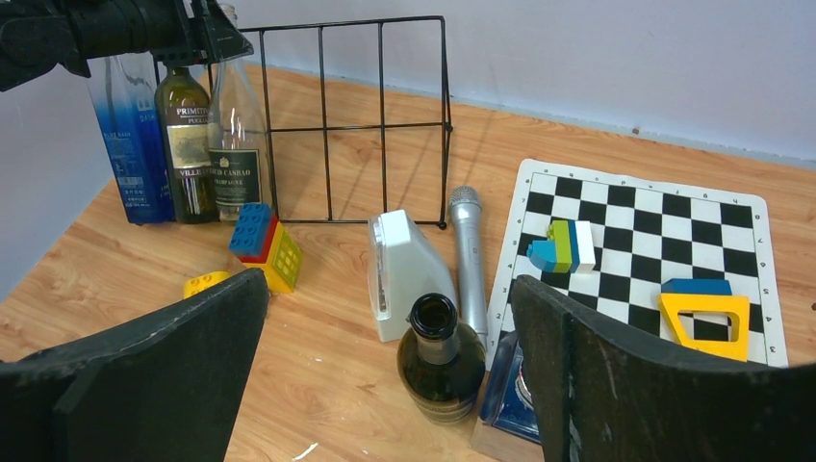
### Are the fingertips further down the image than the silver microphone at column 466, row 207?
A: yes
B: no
A: yes

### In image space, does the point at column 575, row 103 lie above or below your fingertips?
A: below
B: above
B: above

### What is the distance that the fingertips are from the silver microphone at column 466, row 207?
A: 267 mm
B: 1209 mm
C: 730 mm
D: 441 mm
D: 441 mm

